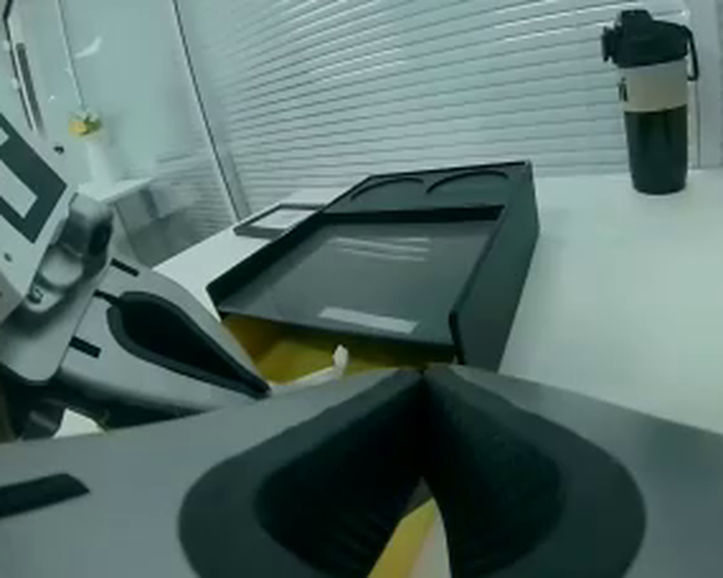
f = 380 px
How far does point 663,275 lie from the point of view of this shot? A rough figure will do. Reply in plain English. Estimated at 10 in.
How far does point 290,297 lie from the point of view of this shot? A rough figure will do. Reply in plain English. Estimated at 11 in.
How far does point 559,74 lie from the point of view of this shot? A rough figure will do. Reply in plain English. Estimated at 16 in.
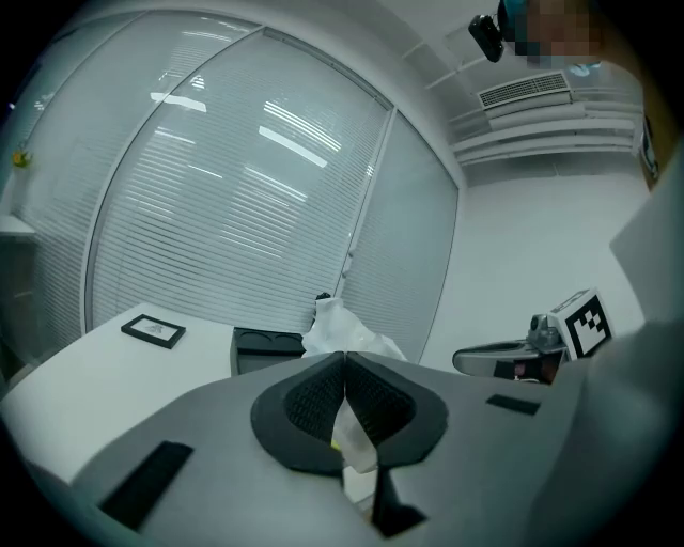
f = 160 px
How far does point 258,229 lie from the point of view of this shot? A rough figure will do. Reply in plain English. Estimated at 21 in.
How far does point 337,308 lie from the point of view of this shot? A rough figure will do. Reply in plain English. Estimated at 5 in.
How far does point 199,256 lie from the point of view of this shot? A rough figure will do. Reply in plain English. Estimated at 17 in.
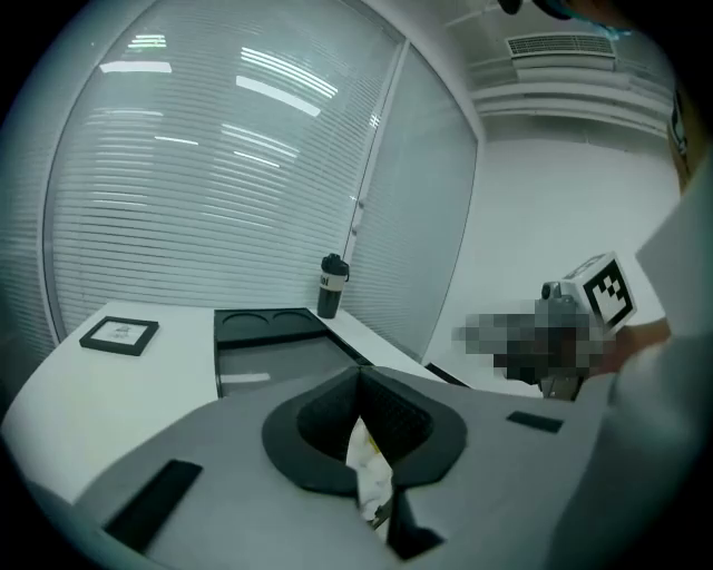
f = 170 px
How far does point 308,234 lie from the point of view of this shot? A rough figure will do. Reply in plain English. Estimated at 21 in.
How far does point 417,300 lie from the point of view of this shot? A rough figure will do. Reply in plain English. Estimated at 41 in.
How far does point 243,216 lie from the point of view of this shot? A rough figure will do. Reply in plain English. Estimated at 15 in.
